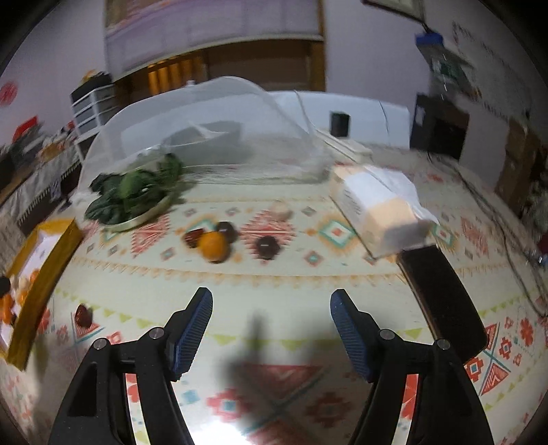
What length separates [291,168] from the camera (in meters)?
0.344

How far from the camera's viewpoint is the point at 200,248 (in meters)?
0.228

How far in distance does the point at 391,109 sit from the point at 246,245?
33.76 inches

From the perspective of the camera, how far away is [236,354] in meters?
0.162

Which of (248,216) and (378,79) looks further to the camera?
(378,79)

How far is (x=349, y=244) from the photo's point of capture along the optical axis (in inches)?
9.84

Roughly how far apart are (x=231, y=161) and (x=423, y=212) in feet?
1.067

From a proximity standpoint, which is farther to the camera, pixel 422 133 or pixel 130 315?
pixel 422 133

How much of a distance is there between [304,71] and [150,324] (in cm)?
150.1

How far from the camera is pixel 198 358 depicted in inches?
6.24

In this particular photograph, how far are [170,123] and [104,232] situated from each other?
322 millimetres

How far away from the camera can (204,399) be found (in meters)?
0.130

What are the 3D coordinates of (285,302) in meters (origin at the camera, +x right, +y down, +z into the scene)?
(0.014, 0.064, 0.200)

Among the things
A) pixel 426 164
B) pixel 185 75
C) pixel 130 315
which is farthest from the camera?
pixel 185 75

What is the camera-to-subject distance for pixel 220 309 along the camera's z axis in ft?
0.643

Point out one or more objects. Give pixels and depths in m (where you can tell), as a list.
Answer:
- glossy orange (212, 246): 0.224 m
- translucent mesh food cover (205, 136)

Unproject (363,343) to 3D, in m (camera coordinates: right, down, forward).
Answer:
(0.036, 0.042, 0.069)

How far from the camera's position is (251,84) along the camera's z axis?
13.37 inches
